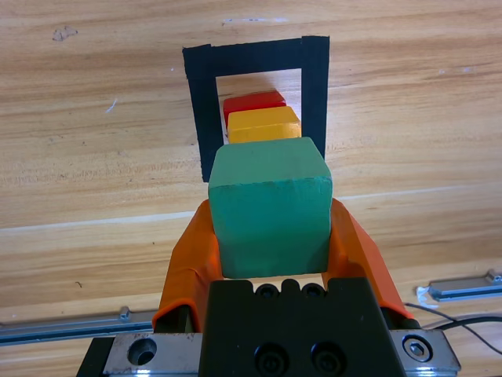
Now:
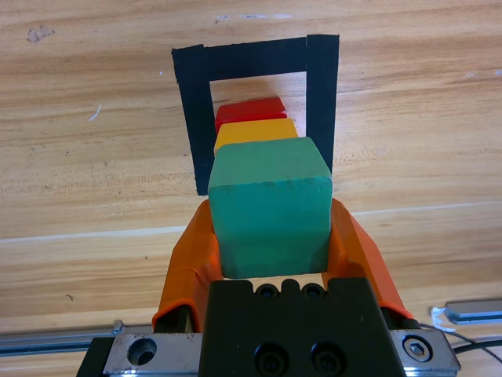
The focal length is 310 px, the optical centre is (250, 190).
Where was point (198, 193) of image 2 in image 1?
[204, 180]
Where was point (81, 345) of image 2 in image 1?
[88, 331]
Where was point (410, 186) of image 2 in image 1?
[394, 172]
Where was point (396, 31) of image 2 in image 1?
[378, 33]
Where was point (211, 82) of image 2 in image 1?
[217, 78]
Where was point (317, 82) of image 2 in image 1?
[310, 79]
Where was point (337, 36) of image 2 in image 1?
[328, 37]
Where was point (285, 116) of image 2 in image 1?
[284, 105]
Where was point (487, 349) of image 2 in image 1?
[467, 326]
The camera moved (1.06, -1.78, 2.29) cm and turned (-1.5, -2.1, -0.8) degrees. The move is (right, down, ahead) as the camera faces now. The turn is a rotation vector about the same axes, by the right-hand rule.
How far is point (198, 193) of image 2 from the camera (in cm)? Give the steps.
In image 1: (204, 180)
Lens distortion: small
Corrected for the turn = (204, 180) rotated by (1.5, 2.1, 0.8) degrees = (216, 171)
Disparity in y = 171 - 193 = -22 px
Pixels from centre = 171 - 190 = -19 px
Depth = (focal length * move down - pixels from centre * move ahead) / disparity = (310 * (-1.78) - (-19) * 2.29) / (-22) = (-551.8 - (-43.51)) / (-22) = -508.29 / (-22) = 23.1 cm
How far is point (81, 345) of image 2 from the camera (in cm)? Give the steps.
In image 1: (88, 331)
Lens distortion: small
Corrected for the turn = (88, 331) rotated by (1.5, 2.1, 0.8) degrees = (102, 317)
Disparity in y = 317 - 345 = -28 px
Pixels from centre = 317 - 190 = 127 px
Depth = (focal length * move down - pixels from centre * move ahead) / disparity = (310 * (-1.78) - 127 * 2.29) / (-28) = (-551.8 - 290.83) / (-28) = -842.63 / (-28) = 30.1 cm
